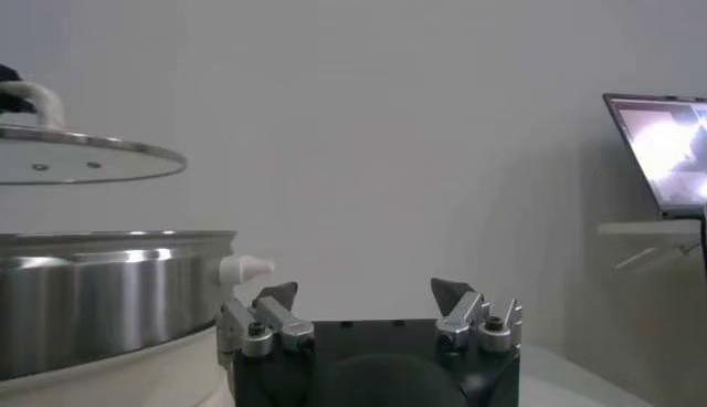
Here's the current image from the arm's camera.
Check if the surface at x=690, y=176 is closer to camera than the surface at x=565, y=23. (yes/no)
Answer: Yes.
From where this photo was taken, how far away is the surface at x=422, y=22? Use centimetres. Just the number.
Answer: 68.3
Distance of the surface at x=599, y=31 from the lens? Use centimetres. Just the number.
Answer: 71.0
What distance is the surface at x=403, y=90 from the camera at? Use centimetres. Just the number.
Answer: 67.7
